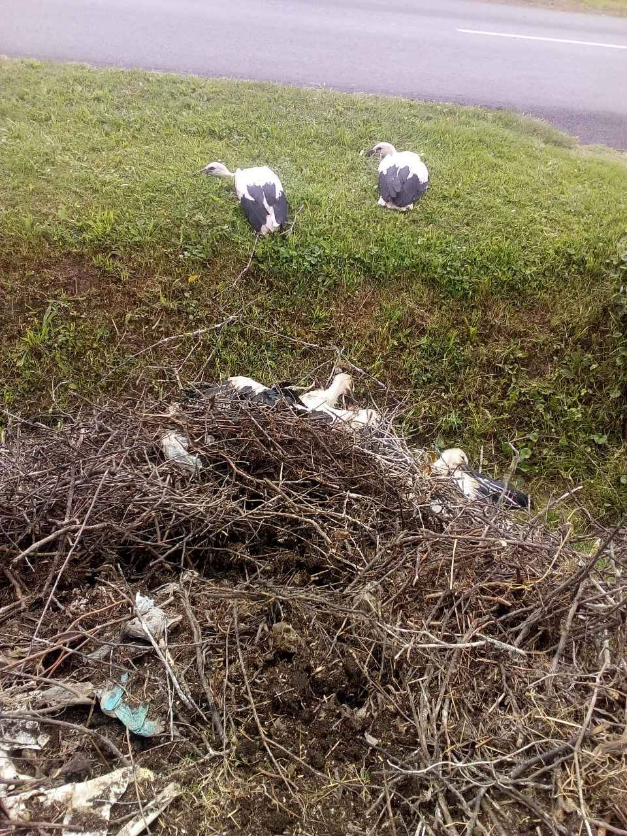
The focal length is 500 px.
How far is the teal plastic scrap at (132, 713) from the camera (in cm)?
155.9
